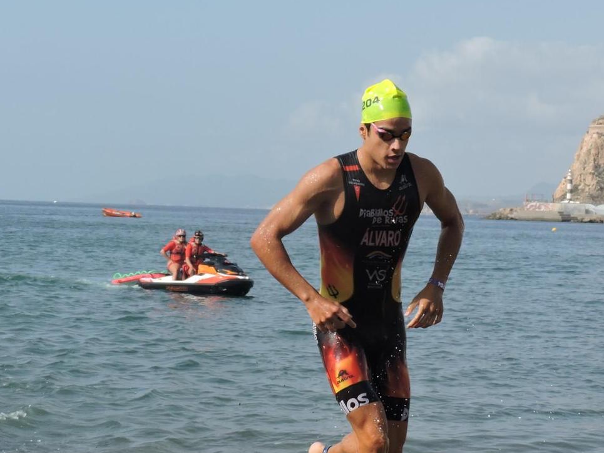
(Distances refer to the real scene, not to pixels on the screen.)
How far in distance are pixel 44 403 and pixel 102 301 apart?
562 inches

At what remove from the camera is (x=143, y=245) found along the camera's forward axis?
6824 cm

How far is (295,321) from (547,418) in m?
11.2

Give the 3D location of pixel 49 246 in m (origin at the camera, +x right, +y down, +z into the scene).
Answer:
(-13.86, 1.08, 59.05)

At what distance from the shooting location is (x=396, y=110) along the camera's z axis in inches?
196

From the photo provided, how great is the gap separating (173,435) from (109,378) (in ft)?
13.4

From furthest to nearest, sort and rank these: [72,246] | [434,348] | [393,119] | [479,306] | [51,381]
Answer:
[72,246], [479,306], [434,348], [51,381], [393,119]

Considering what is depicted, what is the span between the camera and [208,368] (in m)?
15.6

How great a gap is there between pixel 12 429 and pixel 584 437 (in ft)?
19.0

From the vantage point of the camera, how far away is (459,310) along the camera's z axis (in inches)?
1032

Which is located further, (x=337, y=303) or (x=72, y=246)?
(x=72, y=246)

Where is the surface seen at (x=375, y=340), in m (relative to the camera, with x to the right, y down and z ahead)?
(0.36, 0.55, 5.22)

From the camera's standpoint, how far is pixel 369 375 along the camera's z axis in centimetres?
520

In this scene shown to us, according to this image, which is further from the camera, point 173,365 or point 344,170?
point 173,365

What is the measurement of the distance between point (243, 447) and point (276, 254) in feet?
18.0

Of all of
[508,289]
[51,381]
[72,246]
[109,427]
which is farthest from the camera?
[72,246]

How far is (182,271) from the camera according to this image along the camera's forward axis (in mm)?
28494

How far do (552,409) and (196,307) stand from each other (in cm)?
1412

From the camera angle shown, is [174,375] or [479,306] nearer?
[174,375]

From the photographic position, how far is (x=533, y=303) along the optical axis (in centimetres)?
2965

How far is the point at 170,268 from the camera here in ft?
95.6

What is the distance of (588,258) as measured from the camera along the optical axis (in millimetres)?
63075

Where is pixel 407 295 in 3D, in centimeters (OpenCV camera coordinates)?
(325, 212, 3290)
